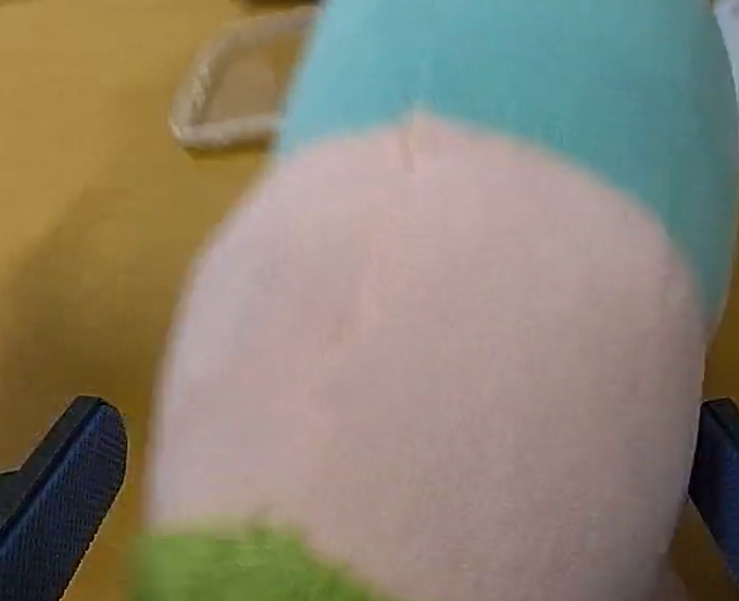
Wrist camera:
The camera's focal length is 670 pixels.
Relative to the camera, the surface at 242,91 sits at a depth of 11.2 in.
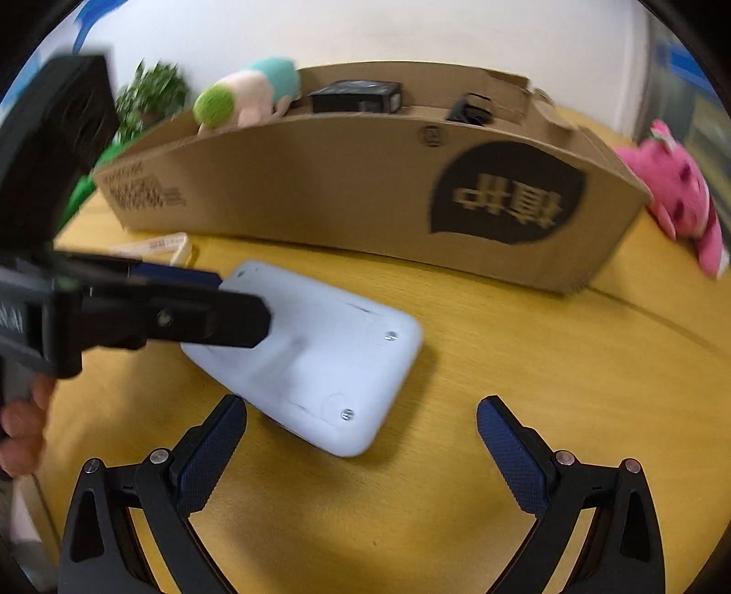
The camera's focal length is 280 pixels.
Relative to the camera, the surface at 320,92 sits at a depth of 10.7 in.
